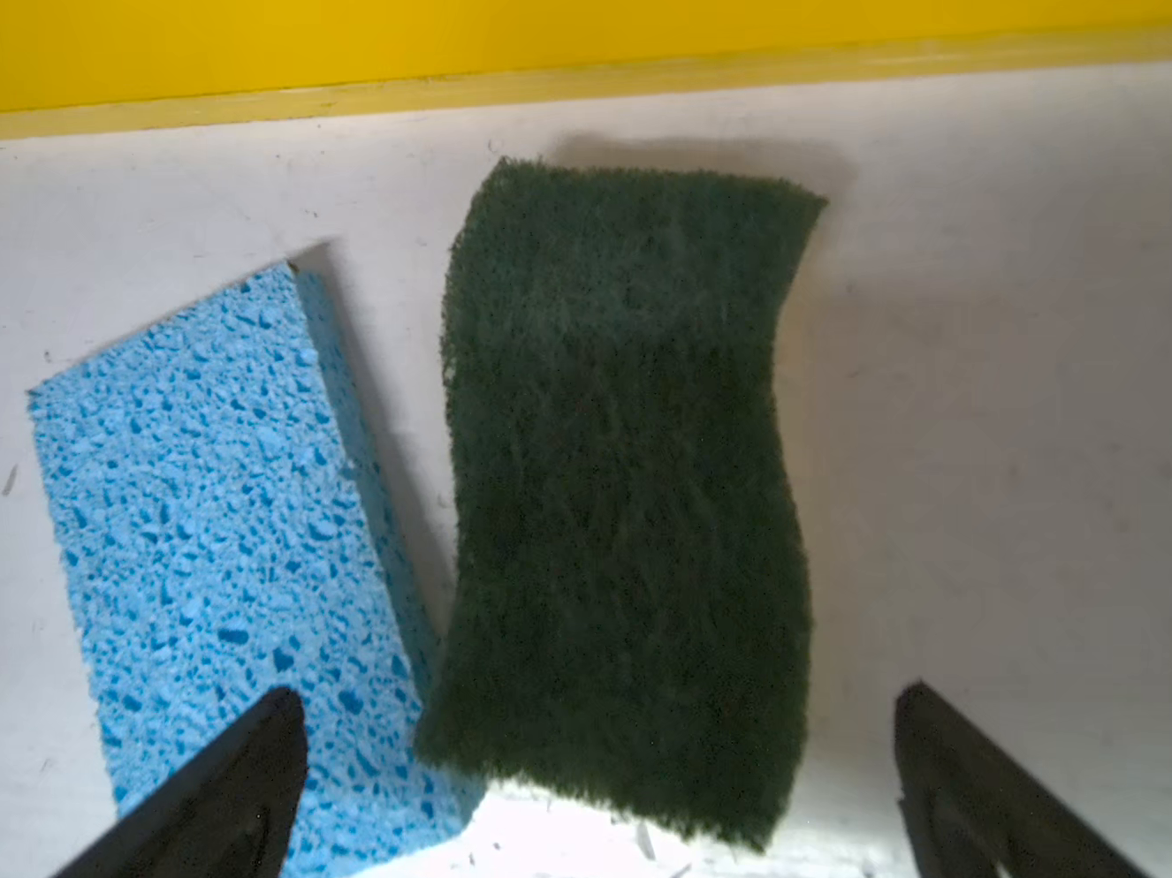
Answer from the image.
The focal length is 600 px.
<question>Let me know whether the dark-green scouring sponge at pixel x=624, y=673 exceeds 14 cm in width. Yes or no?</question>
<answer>no</answer>
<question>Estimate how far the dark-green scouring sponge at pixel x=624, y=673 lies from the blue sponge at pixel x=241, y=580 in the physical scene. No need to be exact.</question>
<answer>9 cm</answer>
